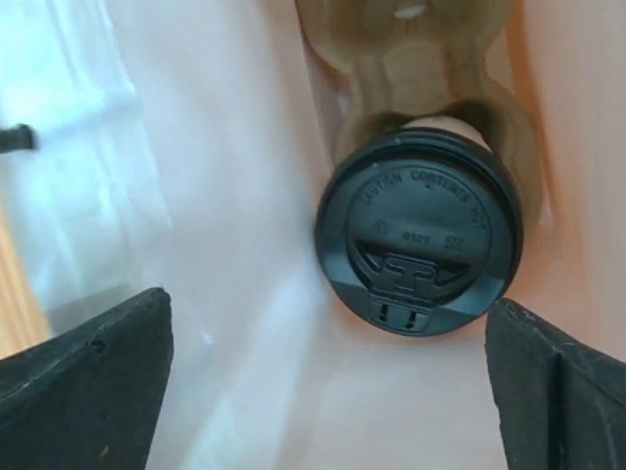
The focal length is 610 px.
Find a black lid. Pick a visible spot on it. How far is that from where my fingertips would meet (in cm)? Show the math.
Where the fingertips would meet: pixel (327, 305), depth: about 14.9 cm
Black lid: pixel (418, 213), depth: about 25.0 cm
Forward = object depth - fingertip depth = 25.0 - 14.9 = 10.1 cm
Right of the fingertips: about 3.3 cm
Down from the fingertips: about -2.6 cm
Distance = sqrt(forward^2 + right^2 + down^2) = sqrt(10.1^2 + 3.3^2 + (-2.6)^2) = 10.9 cm
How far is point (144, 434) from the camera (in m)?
0.13
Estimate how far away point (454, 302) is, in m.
0.26
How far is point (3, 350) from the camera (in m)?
0.30
